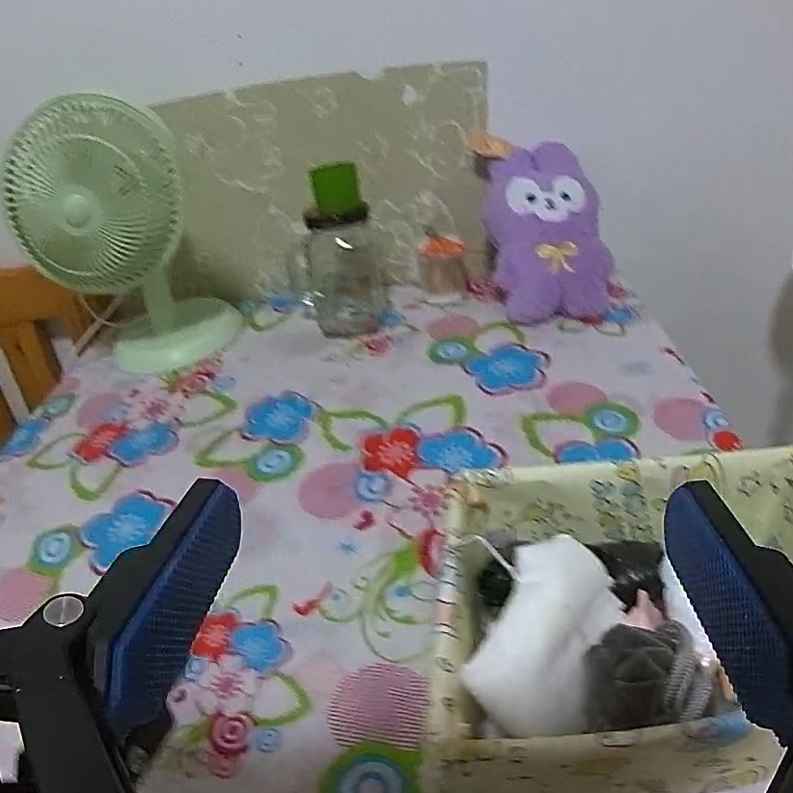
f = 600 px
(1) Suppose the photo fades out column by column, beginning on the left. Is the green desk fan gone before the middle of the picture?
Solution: Yes
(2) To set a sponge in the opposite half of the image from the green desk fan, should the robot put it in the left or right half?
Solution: Right
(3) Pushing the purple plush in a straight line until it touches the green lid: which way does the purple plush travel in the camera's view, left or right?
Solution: Left
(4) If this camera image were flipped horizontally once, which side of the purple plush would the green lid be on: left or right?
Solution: Right
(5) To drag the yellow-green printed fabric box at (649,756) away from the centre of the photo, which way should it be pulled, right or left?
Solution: Right
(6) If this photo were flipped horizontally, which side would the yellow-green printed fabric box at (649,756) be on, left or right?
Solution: Left
